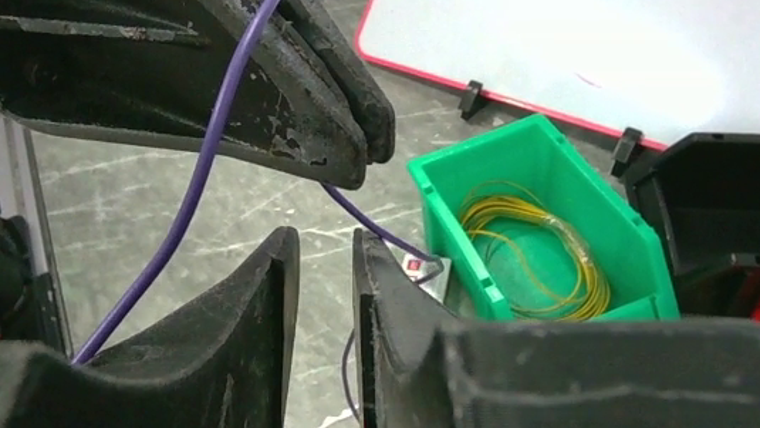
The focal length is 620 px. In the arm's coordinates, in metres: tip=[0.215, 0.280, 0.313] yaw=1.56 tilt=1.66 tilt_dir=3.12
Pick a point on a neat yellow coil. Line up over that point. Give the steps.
Neat yellow coil: at (578, 305)
Where the gripper would land: (325, 243)
Offset right in the image ≈ 0.139 m
Offset up in the image ≈ 0.157 m, after correcting for the viewing angle (in raw pixels, the point is below the landing spot)
Image right, in the arm's axes = (cos(yaw), sin(yaw)) = (cos(1.56), sin(1.56)) = (0.011, 1.000)
Image up, in the arm's axes = (-sin(yaw), cos(yaw)) = (-1.000, 0.011)
Move = offset right × image right + offset up × image up = 0.139 × (0.011, 1.000) + 0.157 × (-1.000, 0.011) = (-0.155, 0.141) m
Goal = tip + move = (0.215, 0.280) + (-0.155, 0.141) = (0.060, 0.421) m
Distance to move = √((-0.155)² + 0.141²) = 0.210 m
Already lined up (within 0.02 m)? 0.210 ≥ 0.02, so no
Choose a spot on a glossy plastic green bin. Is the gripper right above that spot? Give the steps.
Glossy plastic green bin: at (524, 154)
Where the gripper would land: (325, 243)
Offset right in the image ≈ 0.119 m
Offset up in the image ≈ 0.271 m
Image right, in the arm's axes = (cos(yaw), sin(yaw)) = (cos(1.56), sin(1.56)) = (0.011, 1.000)
Image up, in the arm's axes = (-sin(yaw), cos(yaw)) = (-1.000, 0.011)
Move = offset right × image right + offset up × image up = 0.119 × (0.011, 1.000) + 0.271 × (-1.000, 0.011) = (-0.270, 0.122) m
Goal = tip + move = (0.215, 0.280) + (-0.270, 0.122) = (-0.055, 0.402) m
Distance to move = √((-0.270)² + 0.122²) = 0.296 m
Lined up (within 0.02 m)? 0.296 ≥ 0.02, so no
